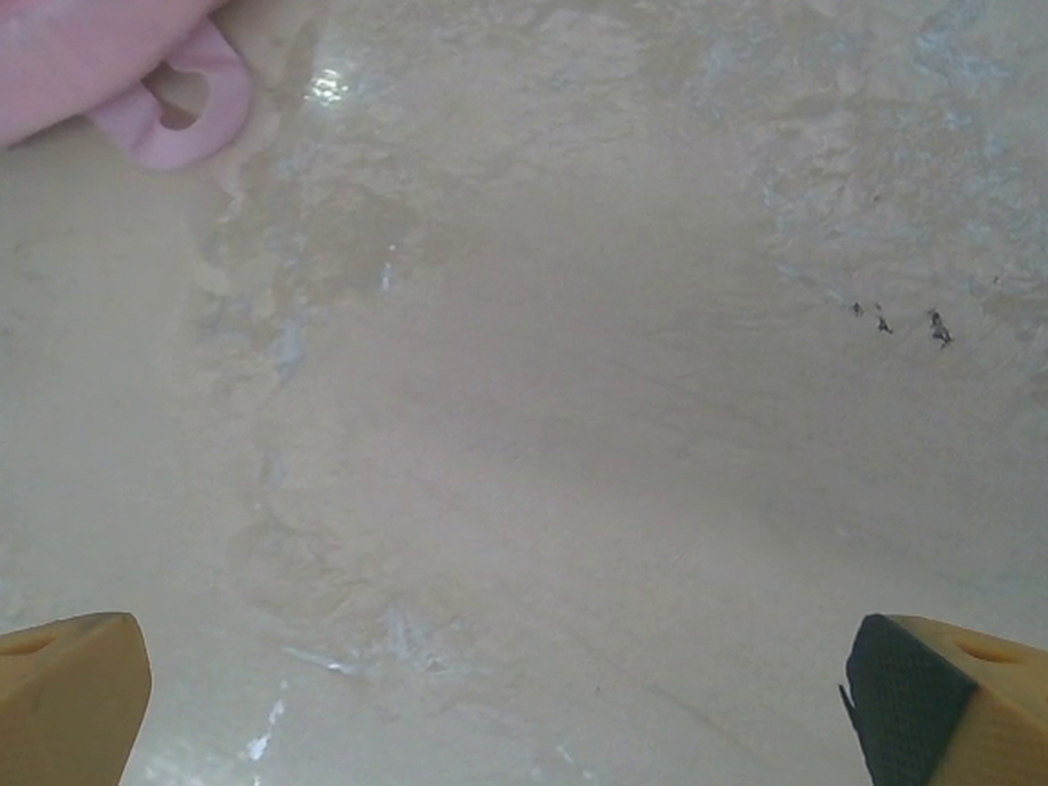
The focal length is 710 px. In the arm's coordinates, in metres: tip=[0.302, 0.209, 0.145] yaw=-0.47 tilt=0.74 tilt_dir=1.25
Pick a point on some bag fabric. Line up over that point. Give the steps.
Bag fabric: pixel (31, 44)
Where the gripper would land: (561, 612)
Gap right in the image ≈ -0.178 m
Gap up in the image ≈ 0.189 m
Image right, in the arm's axes = (cos(yaw), sin(yaw)) = (cos(-0.47), sin(-0.47)) = (0.892, -0.453)
Image up, in the arm's axes = (-sin(yaw), cos(yaw)) = (0.453, 0.892)
Move = gap right × image right + gap up × image up = -0.178 × (0.892, -0.453) + 0.189 × (0.453, 0.892) = (-0.073, 0.249) m
New position = tip + move = (0.302, 0.209) + (-0.073, 0.249) = (0.229, 0.458) m
Distance to move = √((-0.073)² + 0.249²) = 0.259 m
Already lined up (within 0.02 m)? 0.259 ≥ 0.02, so no
